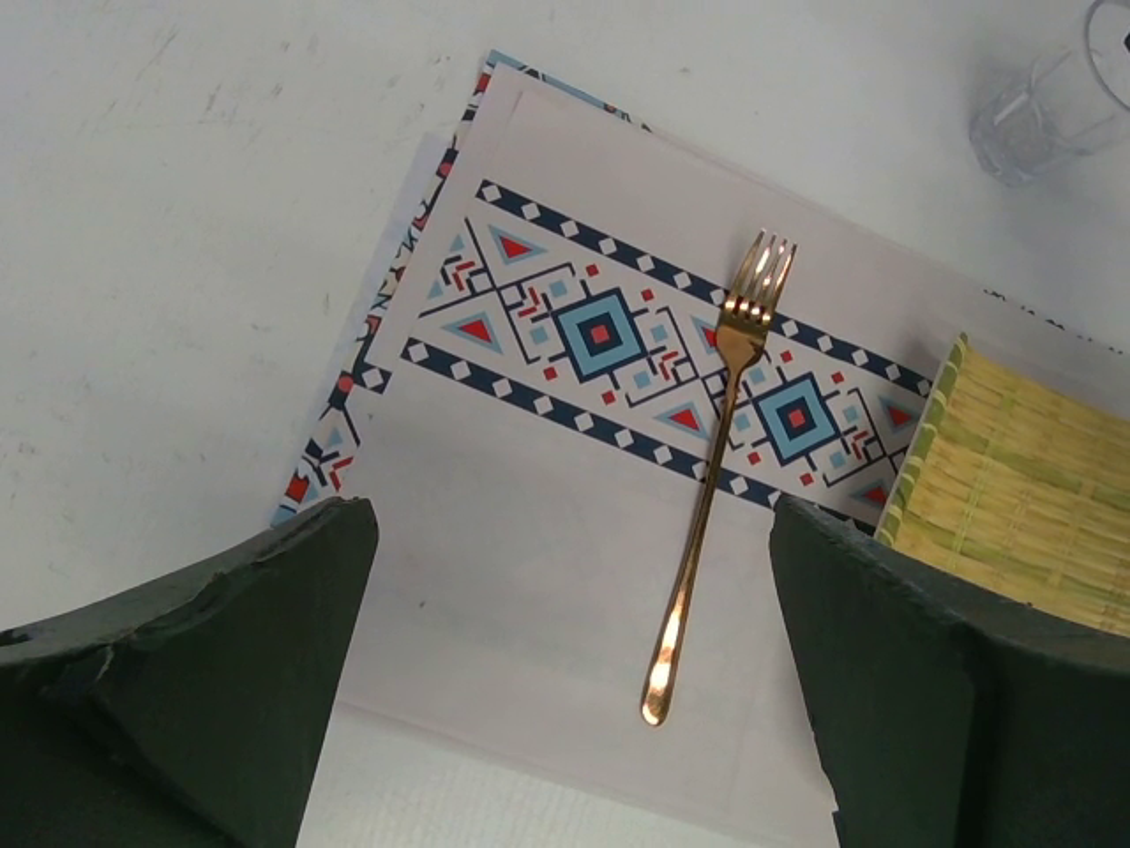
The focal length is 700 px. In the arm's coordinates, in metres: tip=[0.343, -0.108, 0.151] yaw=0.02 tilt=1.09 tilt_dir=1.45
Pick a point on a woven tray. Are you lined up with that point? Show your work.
Woven tray: at (1010, 499)
Going straight down, the gripper lands at: (484, 539)
Offset right in the image ≈ 0.232 m
Offset up in the image ≈ 0.020 m
Image right, in the arm's axes = (cos(yaw), sin(yaw)) = (cos(0.02), sin(0.02)) = (1.000, 0.020)
Image up, in the arm's axes = (-sin(yaw), cos(yaw)) = (-0.020, 1.000)
Move = offset right · image right + offset up · image up = 0.232 · (1.000, 0.020) + 0.020 · (-0.020, 1.000) = (0.232, 0.025) m
Target = tip + move = (0.343, -0.108) + (0.232, 0.025) = (0.575, -0.083) m
Distance to move = √(0.232² + 0.025²) = 0.233 m
Lined up (within 0.02 m)? 0.233 ≥ 0.02, so no
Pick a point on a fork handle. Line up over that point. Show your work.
Fork handle: at (668, 645)
Going straight down, the gripper lands at: (484, 539)
Offset right in the image ≈ 0.076 m
Offset up in the image ≈ -0.043 m
Image right, in the arm's axes = (cos(yaw), sin(yaw)) = (cos(0.02), sin(0.02)) = (1.000, 0.020)
Image up, in the arm's axes = (-sin(yaw), cos(yaw)) = (-0.020, 1.000)
Move = offset right · image right + offset up · image up = 0.076 · (1.000, 0.020) + (-0.043) · (-0.020, 1.000) = (0.077, -0.041) m
Target = tip + move = (0.343, -0.108) + (0.077, -0.041) = (0.420, -0.149) m
Distance to move = √(0.077² + (-0.041)²) = 0.087 m
Already lined up (within 0.02 m)? 0.087 ≥ 0.02, so no
